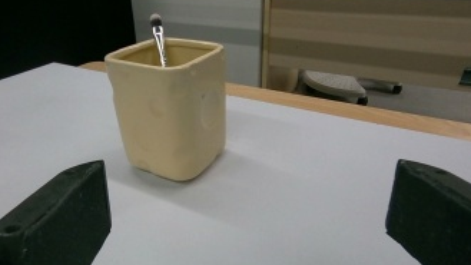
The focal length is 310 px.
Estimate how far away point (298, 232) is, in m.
0.233
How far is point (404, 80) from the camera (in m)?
1.275
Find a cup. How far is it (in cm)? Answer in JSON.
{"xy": [169, 99], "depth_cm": 23.6}
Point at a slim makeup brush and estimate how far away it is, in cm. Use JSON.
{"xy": [155, 19], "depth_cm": 29.5}
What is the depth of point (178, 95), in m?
0.235
